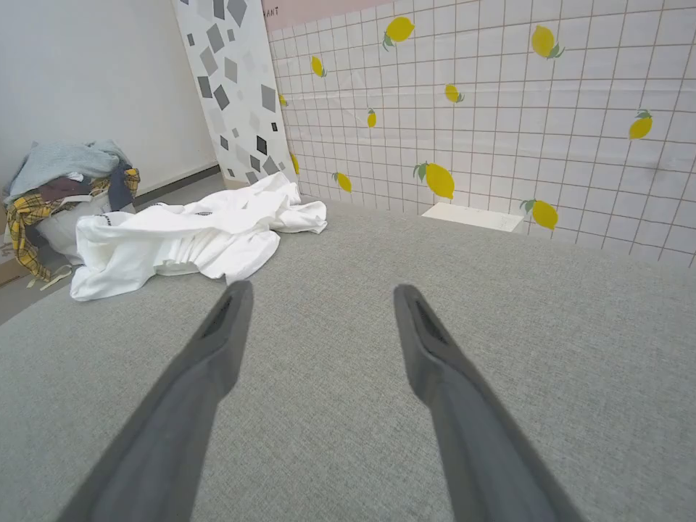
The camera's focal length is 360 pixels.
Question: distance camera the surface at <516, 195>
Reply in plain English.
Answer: 34.3 inches or so.

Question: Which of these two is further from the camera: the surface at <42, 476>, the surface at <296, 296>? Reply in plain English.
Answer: The surface at <296, 296> is more distant.

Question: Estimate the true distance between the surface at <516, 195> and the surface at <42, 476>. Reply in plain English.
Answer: About 36.8 inches.

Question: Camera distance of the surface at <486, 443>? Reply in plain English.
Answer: Roughly 2.7 inches.

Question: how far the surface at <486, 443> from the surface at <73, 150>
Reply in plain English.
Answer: I get 63.7 inches.

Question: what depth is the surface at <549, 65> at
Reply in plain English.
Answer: About 28.1 inches from the camera.

